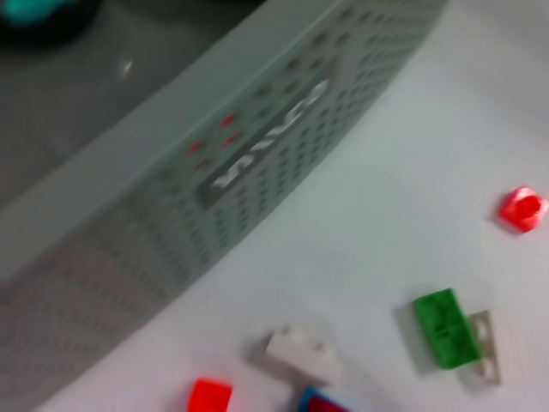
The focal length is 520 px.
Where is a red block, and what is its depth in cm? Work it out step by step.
Location: (521, 208)
Edge pixels: (512, 226), (534, 193)
Apparent size = √((534 − 512)² + (226 − 193)²) = 40 px
Actual size ≈ 1.8 cm
Distance from the camera = focal length × actual size ÷ apparent size = 520 × 1.8 ÷ 40 = 23.4 cm
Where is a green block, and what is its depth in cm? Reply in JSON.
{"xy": [446, 325], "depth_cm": 22.8}
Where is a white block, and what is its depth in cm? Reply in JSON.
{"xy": [301, 354], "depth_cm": 21.8}
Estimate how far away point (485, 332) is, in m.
0.225
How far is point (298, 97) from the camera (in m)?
0.144
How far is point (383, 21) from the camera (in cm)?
15.9
